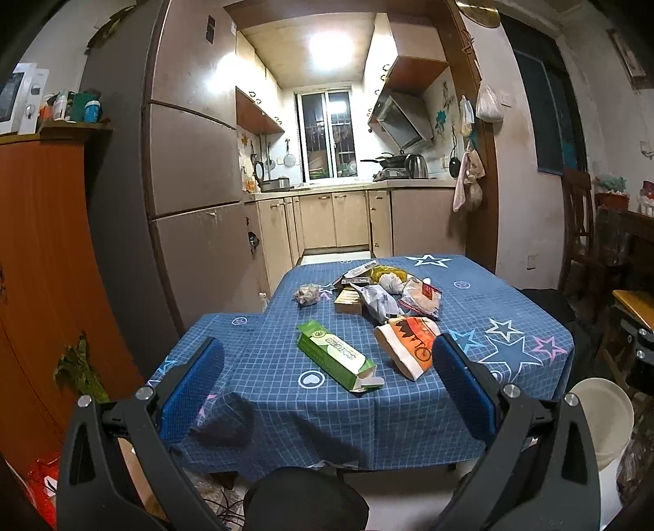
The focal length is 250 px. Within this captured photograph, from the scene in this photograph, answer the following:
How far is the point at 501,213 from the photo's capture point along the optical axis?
1141mm

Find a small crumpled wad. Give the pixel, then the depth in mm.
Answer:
(307, 293), 536 mm

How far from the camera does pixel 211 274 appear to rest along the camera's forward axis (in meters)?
0.824

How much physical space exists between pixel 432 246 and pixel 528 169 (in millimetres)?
826

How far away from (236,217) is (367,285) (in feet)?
2.489

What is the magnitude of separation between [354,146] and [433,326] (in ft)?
10.983

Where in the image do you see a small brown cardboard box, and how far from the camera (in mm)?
(348, 301), 494 mm

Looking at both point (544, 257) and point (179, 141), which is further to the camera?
point (544, 257)

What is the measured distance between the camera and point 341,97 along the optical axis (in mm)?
2962

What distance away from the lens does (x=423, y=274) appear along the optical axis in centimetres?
66.1

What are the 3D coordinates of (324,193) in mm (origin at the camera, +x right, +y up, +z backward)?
(-61, 915, -2946)

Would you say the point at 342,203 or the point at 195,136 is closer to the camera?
the point at 195,136

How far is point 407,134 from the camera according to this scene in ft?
6.992

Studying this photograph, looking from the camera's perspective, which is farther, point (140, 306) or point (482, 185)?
point (482, 185)

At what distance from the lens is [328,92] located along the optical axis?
2926 mm

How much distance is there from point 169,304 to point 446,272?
2.666 feet

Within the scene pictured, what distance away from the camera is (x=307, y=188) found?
10.179 feet

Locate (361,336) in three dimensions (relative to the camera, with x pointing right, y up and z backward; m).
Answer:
(0.054, -0.114, -0.411)

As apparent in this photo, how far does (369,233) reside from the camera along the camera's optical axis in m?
2.868
